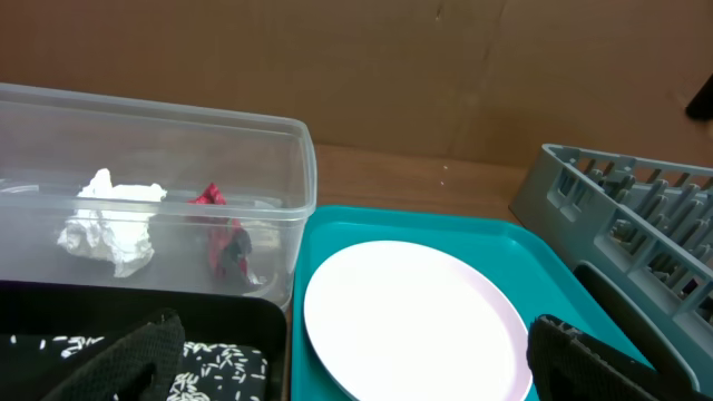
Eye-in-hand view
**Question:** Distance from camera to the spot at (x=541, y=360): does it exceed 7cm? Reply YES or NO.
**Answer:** YES

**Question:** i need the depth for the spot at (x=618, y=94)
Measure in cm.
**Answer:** 64.8cm

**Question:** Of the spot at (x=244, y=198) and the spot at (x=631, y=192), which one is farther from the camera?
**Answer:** the spot at (x=631, y=192)

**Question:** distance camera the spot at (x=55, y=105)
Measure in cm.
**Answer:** 34.0cm

